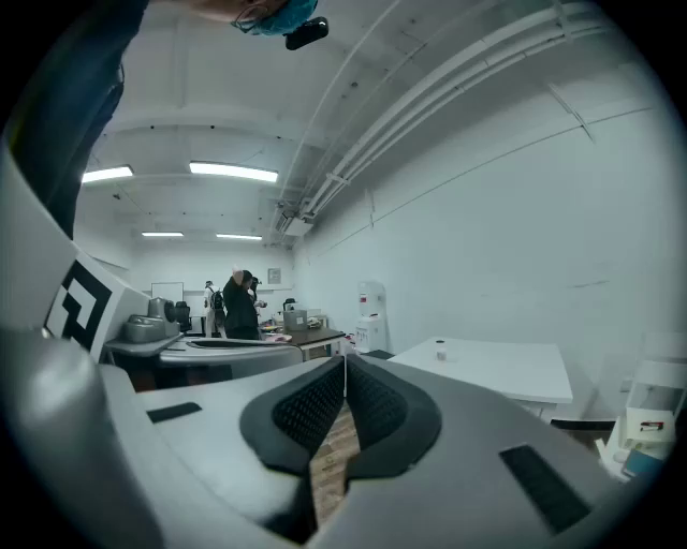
Point (428, 269) has a depth from the camera of 1.5 m.
The distance from the camera to point (357, 181) is 2.4 m.
Looking through the camera, point (458, 220) is about 1.2 m away.
The segment joining point (349, 277) and point (295, 271) has a length of 3.2 m.
